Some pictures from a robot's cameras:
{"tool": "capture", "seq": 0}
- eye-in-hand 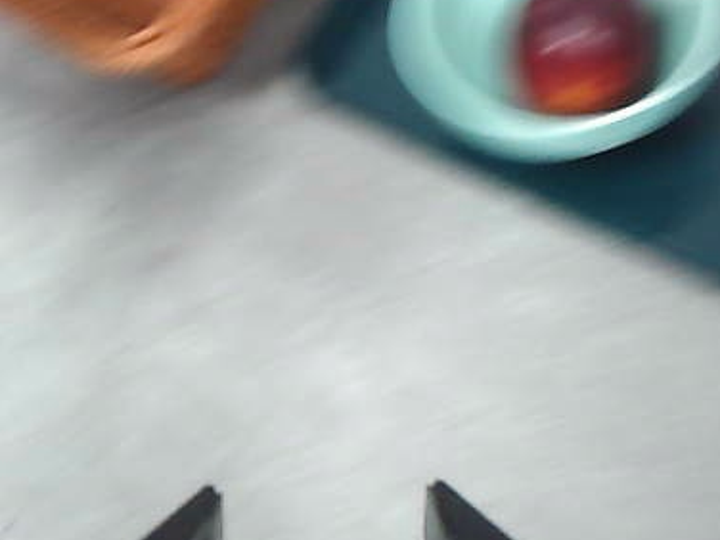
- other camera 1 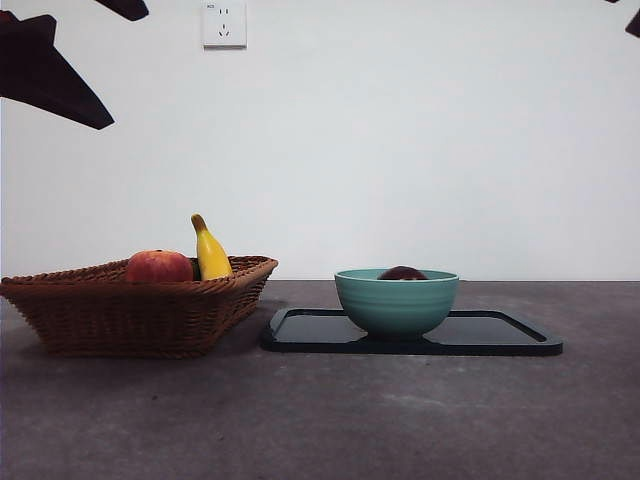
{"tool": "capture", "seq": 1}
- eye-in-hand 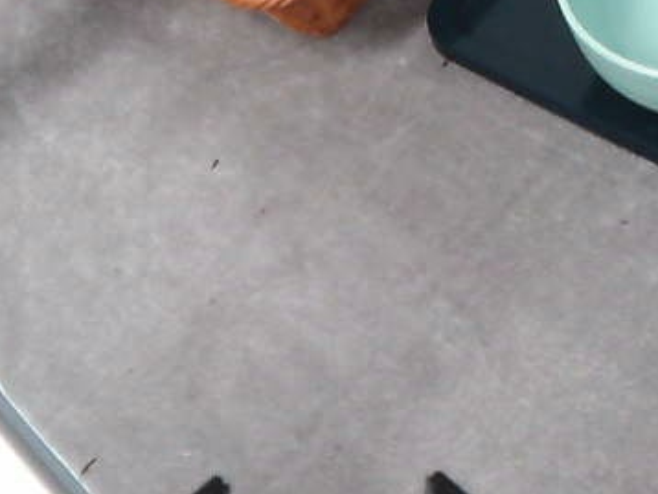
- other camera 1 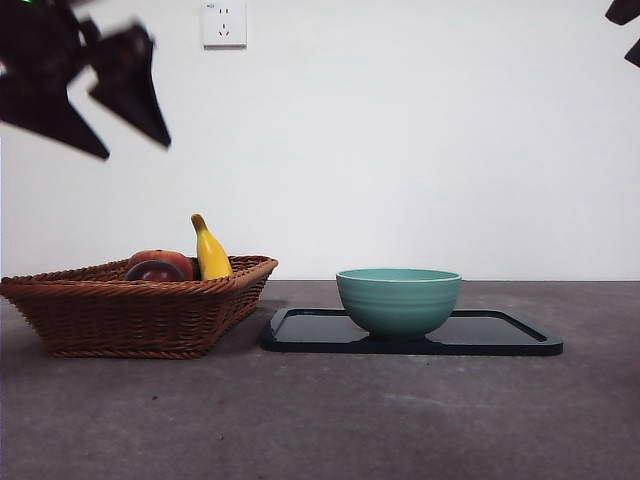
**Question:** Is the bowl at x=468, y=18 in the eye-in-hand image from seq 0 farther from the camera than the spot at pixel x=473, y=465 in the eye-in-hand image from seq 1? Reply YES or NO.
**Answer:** YES

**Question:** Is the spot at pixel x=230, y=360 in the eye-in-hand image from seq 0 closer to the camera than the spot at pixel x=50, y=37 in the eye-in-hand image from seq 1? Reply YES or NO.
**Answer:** YES

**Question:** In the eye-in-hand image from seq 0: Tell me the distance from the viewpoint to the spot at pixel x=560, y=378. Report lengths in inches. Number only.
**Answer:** 13.2

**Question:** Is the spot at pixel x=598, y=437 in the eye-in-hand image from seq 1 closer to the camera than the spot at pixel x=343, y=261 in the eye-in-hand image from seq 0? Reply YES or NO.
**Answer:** YES

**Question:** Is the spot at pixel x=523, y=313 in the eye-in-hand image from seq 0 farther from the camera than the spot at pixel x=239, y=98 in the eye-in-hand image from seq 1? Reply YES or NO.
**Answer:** NO

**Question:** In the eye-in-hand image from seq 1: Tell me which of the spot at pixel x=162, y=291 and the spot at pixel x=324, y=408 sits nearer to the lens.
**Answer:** spot at pixel x=324, y=408

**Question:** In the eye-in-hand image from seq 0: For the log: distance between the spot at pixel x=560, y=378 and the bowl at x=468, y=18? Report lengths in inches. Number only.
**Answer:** 6.2

